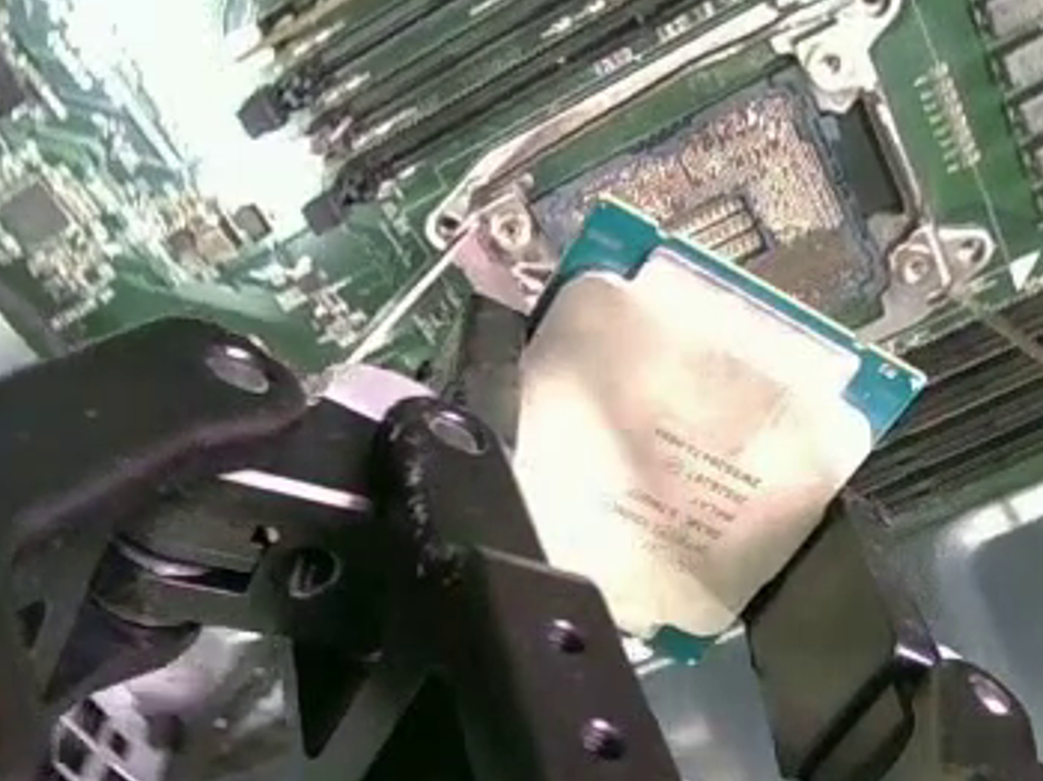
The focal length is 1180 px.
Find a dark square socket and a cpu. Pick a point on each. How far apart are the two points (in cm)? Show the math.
Dark square socket: pixel (731, 180), depth ≈ 23.8 cm
Cpu: pixel (719, 442), depth ≈ 14.3 cm
Difference across the image ≈ 6.1 cm
Depth difference = 23.8 − 14.3 = 9.5 cm
Distance = √(difference across the image² + depth difference²) = √(6.1² + 9.5²) = 11.3 cm
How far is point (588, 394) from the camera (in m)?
0.14
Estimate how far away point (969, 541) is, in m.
0.28
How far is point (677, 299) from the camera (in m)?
0.14
